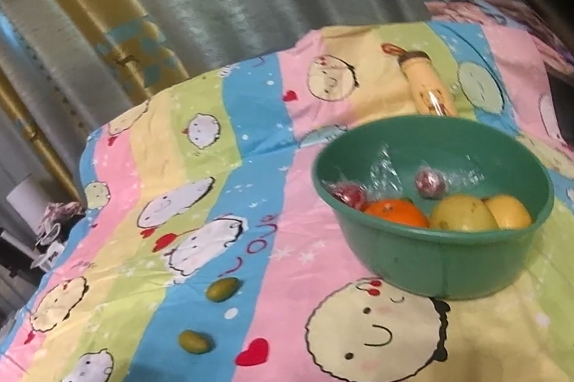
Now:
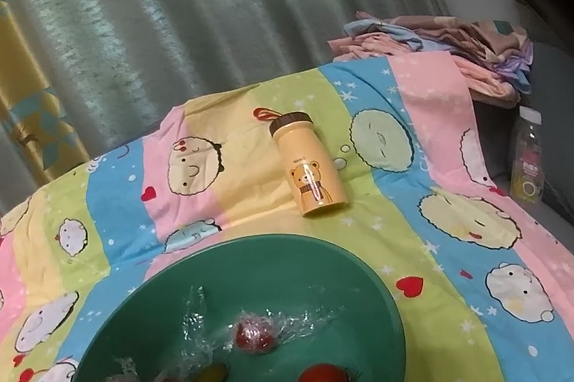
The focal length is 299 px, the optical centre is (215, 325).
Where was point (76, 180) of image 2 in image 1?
[208, 83]
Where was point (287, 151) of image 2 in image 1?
[415, 78]
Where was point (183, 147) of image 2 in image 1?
[323, 62]
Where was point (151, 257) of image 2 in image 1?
[287, 151]
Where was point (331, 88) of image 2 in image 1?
[439, 39]
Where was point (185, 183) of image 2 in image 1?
[326, 91]
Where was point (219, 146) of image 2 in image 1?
[352, 67]
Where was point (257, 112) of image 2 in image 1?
[384, 46]
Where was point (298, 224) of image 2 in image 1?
hidden
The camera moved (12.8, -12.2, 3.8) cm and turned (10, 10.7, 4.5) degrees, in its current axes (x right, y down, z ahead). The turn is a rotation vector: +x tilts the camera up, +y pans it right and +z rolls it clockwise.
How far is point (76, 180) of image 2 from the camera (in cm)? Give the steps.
Match in image 1: (208, 83)
Lens distortion: too large to triangulate
Depth ~ 49.0 cm
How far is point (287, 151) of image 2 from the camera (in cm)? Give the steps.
Match in image 1: (415, 78)
Lens distortion: too large to triangulate
Depth ~ 33.6 cm
